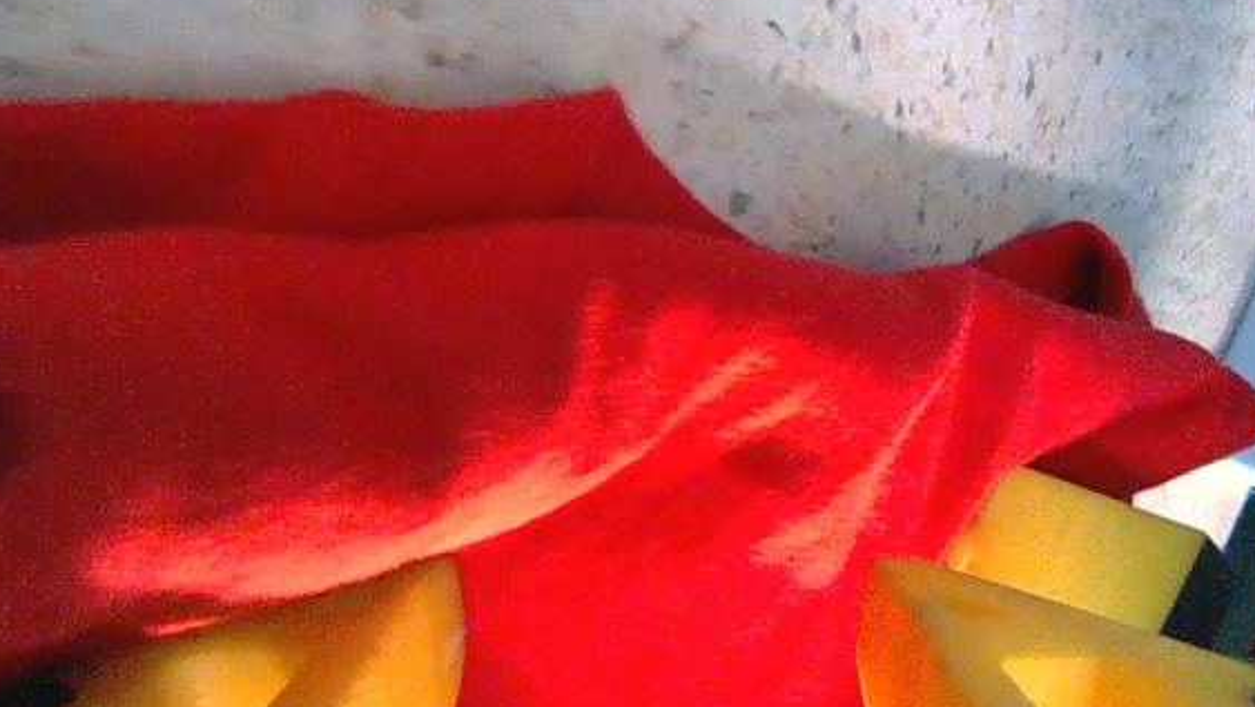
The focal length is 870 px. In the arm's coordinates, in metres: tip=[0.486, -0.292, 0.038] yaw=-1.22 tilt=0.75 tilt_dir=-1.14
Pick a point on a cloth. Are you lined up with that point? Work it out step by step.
Cloth: pixel (264, 353)
Where the gripper would land if lowered vertically: (581, 544)
Offset right in the image ≈ -0.031 m
Offset up in the image ≈ 0.039 m
Image right, in the arm's axes = (cos(yaw), sin(yaw)) = (cos(-1.22), sin(-1.22)) = (0.344, -0.939)
Image up, in the arm's axes = (-sin(yaw), cos(yaw)) = (0.939, 0.344)
Move = offset right × image right + offset up × image up = -0.031 × (0.344, -0.939) + 0.039 × (0.939, 0.344) = (0.026, 0.043) m
Goal = tip + move = (0.486, -0.292) + (0.026, 0.043) = (0.512, -0.249) m
Length of the move = √(0.026² + 0.043²) = 0.050 m
Lined up (within 0.02 m)? 0.050 ≥ 0.02, so no
